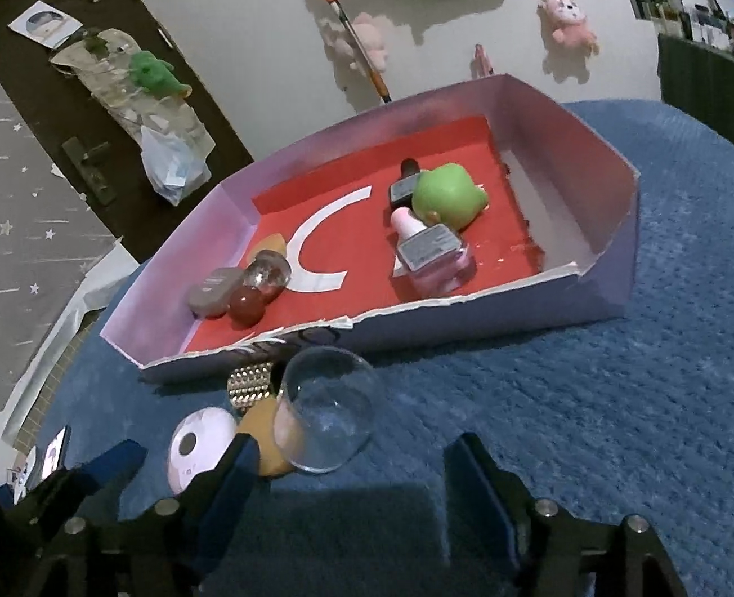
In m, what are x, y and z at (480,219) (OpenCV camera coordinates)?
(0.071, -0.051, 0.207)

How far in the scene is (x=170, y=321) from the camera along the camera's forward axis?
260 mm

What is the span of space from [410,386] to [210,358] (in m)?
0.10

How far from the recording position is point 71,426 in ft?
0.94

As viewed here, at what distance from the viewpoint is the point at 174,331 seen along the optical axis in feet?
0.85

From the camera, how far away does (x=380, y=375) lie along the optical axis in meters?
0.16

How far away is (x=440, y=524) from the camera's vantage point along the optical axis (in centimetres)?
9.9

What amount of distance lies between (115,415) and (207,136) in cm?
127.3

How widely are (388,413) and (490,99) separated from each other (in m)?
0.27

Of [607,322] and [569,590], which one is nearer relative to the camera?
[569,590]

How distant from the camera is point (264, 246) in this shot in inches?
11.30

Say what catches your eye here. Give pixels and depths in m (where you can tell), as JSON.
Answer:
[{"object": "blue cloth", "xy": [606, 437], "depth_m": 0.093}, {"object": "clear glass", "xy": [325, 415]}]

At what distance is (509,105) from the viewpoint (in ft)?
0.80

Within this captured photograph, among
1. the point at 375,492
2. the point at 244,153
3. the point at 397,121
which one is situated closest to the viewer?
the point at 375,492

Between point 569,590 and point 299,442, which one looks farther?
point 299,442

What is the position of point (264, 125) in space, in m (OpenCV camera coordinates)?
(-0.432, -0.775, 1.336)

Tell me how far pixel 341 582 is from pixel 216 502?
0.06 m

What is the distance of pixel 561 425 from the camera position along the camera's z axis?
0.10m
